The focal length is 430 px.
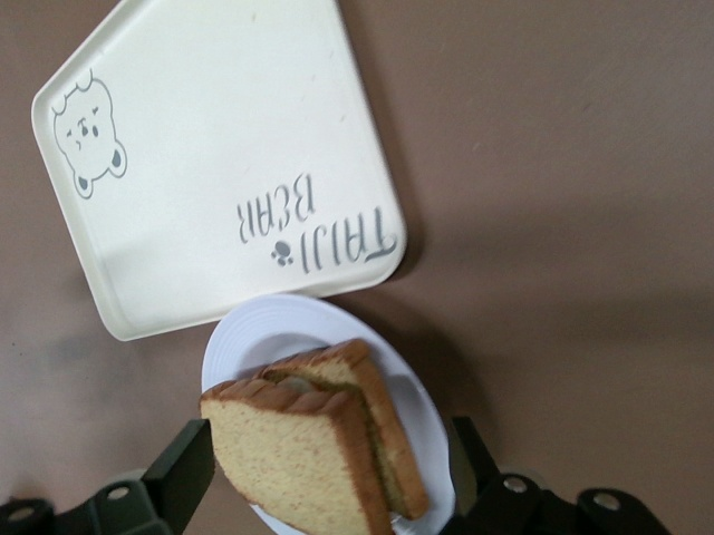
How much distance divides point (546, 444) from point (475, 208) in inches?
5.77

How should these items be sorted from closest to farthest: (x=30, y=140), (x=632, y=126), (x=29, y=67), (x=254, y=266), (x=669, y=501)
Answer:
(x=632, y=126)
(x=669, y=501)
(x=254, y=266)
(x=29, y=67)
(x=30, y=140)

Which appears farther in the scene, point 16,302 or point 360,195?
point 16,302

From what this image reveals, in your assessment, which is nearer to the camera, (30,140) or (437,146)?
(437,146)

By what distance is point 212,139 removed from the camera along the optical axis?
1.098ft

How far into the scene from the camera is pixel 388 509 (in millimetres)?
260

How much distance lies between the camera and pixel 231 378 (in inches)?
13.72

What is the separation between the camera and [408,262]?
0.28 m

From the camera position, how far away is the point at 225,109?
321 millimetres

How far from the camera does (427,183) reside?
257 mm

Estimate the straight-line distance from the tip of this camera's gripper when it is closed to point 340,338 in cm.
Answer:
11.4

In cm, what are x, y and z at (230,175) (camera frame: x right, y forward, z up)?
(-10.0, 33.4, 7.3)

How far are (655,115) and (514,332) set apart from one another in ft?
0.42

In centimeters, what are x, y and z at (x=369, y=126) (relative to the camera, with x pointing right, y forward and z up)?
(0.6, 26.0, 8.6)

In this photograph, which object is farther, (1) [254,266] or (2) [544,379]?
(1) [254,266]

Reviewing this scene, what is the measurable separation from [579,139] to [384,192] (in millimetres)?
110

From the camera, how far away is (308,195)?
0.30 m

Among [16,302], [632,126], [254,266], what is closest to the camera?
[632,126]

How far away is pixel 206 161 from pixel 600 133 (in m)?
0.28

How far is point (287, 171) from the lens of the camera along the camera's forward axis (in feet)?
1.00

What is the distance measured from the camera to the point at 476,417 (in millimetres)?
276

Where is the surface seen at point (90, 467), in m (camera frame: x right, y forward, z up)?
(-0.378, 0.602, -0.280)

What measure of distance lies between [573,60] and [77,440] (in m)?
0.72

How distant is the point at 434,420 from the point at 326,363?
0.07 m

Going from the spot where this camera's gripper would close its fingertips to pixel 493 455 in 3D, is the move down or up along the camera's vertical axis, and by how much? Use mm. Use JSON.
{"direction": "down", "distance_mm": 60}

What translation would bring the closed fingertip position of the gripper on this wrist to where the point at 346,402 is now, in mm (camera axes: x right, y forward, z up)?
(3, 83, -17)

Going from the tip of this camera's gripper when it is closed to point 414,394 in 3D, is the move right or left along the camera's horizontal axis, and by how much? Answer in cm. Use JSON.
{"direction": "right", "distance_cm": 4.3}
